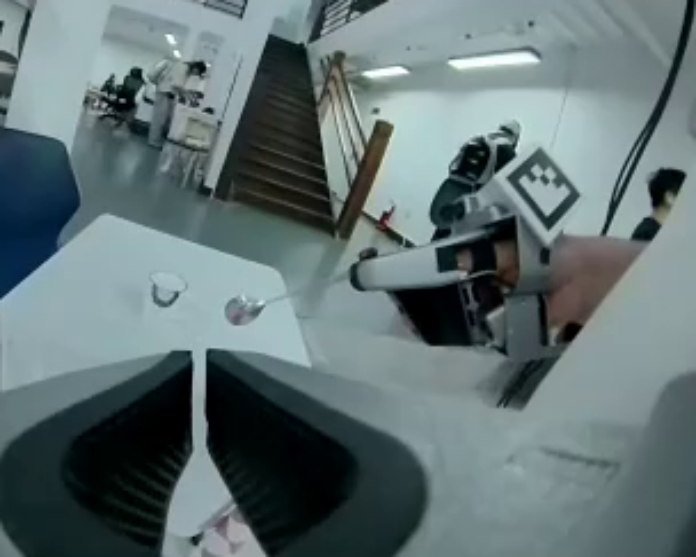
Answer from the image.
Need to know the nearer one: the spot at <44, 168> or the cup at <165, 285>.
The cup at <165, 285> is nearer the lens.

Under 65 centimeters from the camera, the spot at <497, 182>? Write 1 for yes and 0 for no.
1

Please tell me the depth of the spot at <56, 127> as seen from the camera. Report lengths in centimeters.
91.6 centimeters or so.

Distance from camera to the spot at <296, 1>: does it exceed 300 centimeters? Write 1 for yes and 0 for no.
1

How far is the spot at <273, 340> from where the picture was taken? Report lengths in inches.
The depth is 32.7 inches.

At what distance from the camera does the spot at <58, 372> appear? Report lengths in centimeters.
47.1 centimeters, roughly.

